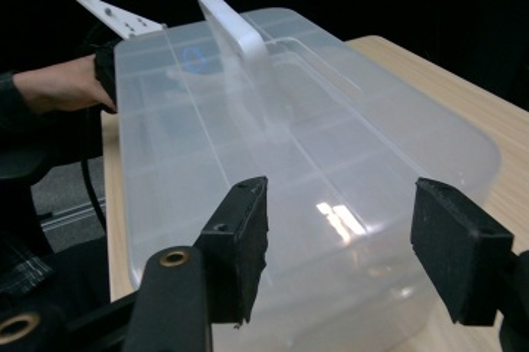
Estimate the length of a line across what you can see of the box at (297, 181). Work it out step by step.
Actual size ≈ 18.5 cm
Edges: (124, 181), (492, 181)
Size in pixels = 492 − 124 = 368 px
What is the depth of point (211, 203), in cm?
15.3
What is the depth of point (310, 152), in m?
0.179
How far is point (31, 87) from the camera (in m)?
0.405
